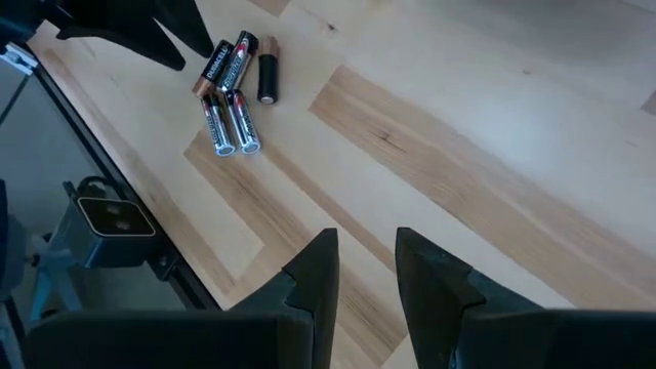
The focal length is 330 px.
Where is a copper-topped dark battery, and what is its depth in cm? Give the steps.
Pixel: (206, 85)
Edge pixels: (198, 97), (229, 42)
Apparent size = sqrt((229 - 198)^2 + (97 - 42)^2) = 63 px
Real size ≈ 4.8 cm
Depth = focal length * real size / apparent size = 330 * 4.8 / 63 = 25.1 cm
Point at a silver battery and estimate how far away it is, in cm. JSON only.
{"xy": [223, 148], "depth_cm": 23.8}
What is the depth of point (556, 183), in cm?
16.0
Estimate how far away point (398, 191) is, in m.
0.191
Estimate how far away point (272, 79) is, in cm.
23.8
